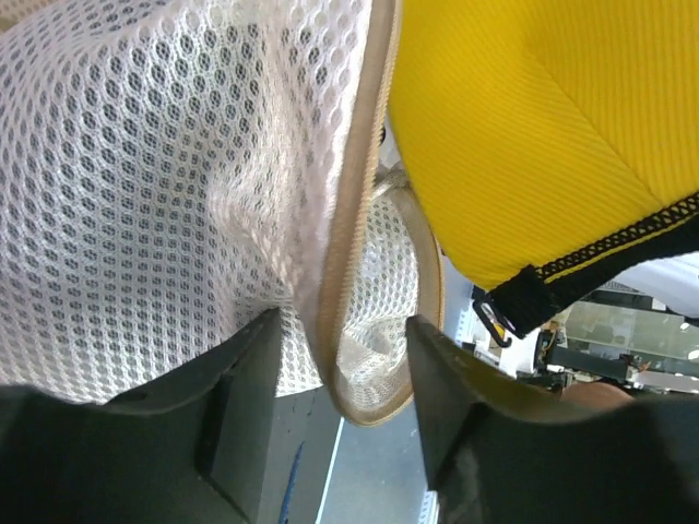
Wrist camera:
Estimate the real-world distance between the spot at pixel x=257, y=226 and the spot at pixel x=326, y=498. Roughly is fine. 39 centimetres
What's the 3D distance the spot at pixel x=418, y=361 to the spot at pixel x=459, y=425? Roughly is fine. 4 centimetres
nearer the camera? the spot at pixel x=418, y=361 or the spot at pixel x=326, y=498 the spot at pixel x=418, y=361
